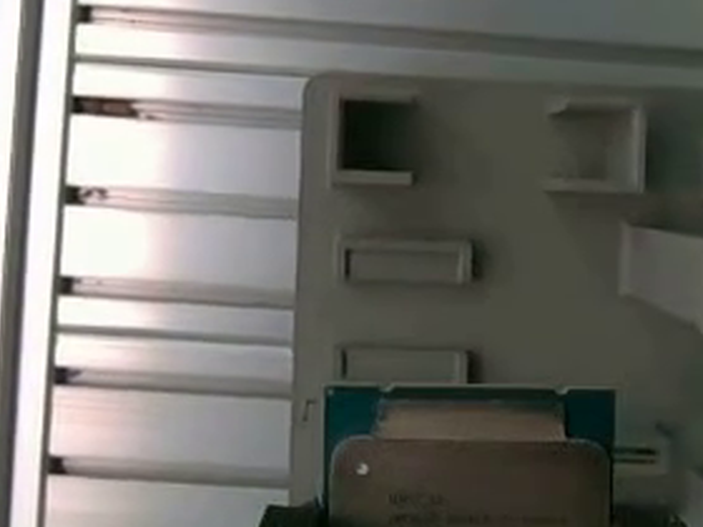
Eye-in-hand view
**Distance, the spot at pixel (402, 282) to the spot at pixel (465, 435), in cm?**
Roughly 28.3 centimeters in a straight line.

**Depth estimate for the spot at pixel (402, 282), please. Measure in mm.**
Roughly 431 millimeters from the viewpoint.

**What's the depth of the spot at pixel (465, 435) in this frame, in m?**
0.148 meters or so.

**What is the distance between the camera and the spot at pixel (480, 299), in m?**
Estimated at 0.436 meters.

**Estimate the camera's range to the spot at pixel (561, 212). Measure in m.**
I'd say 0.433 meters.

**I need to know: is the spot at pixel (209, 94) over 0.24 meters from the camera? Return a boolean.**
True

